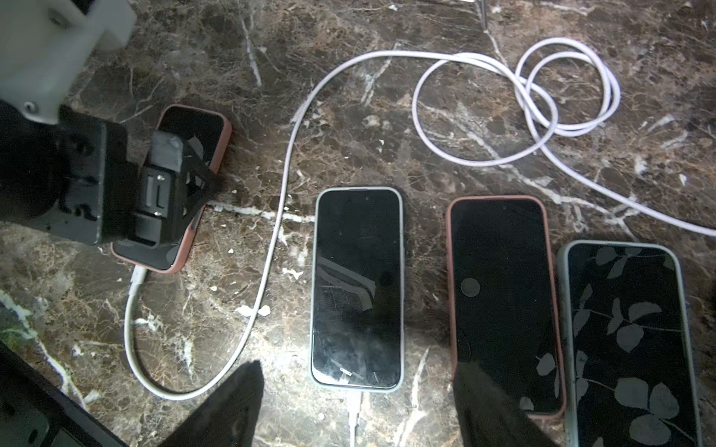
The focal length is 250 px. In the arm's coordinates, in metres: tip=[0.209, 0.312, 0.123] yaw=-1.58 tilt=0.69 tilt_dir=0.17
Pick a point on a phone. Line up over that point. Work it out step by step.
Phone: pixel (359, 255)
Going straight down, the gripper lands at: (374, 329)
Offset right in the picture ≈ -0.012 m
Offset up in the picture ≈ 0.053 m
Picture right, in the arm's axes = (cos(yaw), sin(yaw)) = (cos(-1.58), sin(-1.58)) = (-0.009, -1.000)
Picture up, in the arm's axes = (-sin(yaw), cos(yaw)) = (1.000, -0.009)
Move = offset right × picture right + offset up × picture up = -0.012 × (-0.009, -1.000) + 0.053 × (1.000, -0.009) = (0.053, 0.012) m
Goal = tip + move = (0.209, 0.312) + (0.053, 0.012) = (0.262, 0.324) m
Distance to move = √(0.053² + 0.012²) = 0.054 m
Lined up before moving (within 0.02 m)? 0.054 ≥ 0.02, so no
